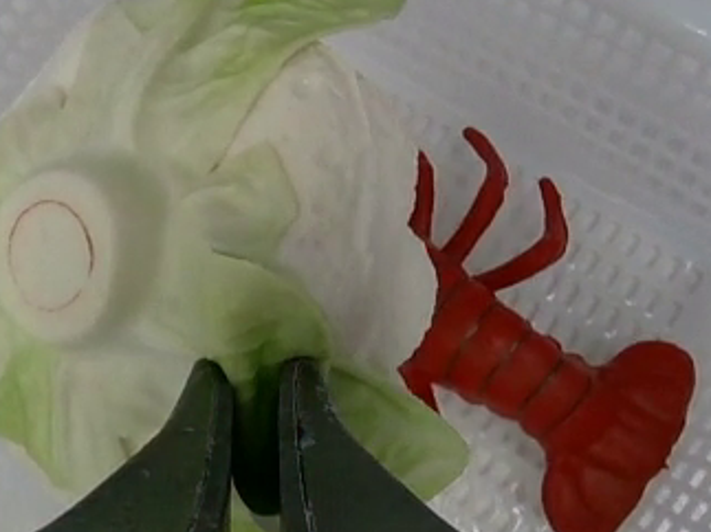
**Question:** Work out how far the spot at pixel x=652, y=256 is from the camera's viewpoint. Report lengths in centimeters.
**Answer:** about 37.2 cm

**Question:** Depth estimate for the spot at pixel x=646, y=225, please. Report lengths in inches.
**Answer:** about 14.7 in

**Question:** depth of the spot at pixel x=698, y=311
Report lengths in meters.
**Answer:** about 0.358 m

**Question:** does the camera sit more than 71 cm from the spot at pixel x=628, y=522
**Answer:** no

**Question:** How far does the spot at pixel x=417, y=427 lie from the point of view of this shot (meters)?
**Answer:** about 0.163 m

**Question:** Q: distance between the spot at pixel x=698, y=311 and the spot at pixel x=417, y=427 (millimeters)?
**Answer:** about 233 mm

